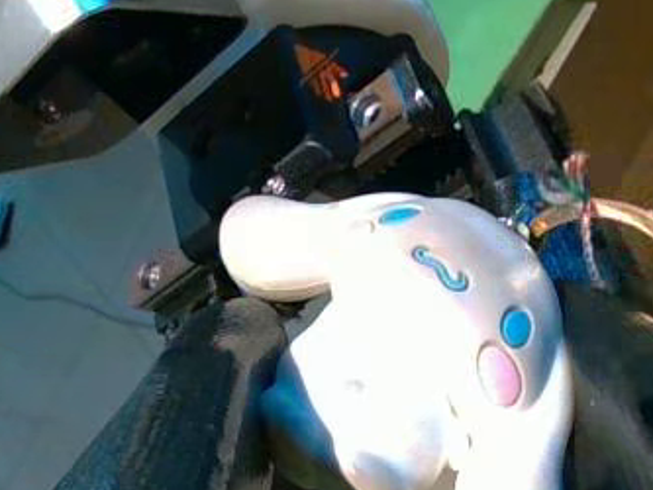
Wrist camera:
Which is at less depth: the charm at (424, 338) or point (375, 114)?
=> charm at (424, 338)
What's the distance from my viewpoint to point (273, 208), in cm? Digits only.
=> 11.2
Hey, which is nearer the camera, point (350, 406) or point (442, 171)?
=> point (350, 406)
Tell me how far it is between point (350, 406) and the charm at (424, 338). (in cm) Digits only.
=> 1.0
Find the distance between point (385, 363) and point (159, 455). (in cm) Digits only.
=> 2.6
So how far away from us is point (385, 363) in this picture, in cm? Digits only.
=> 8.3
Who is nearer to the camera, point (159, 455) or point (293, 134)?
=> point (159, 455)
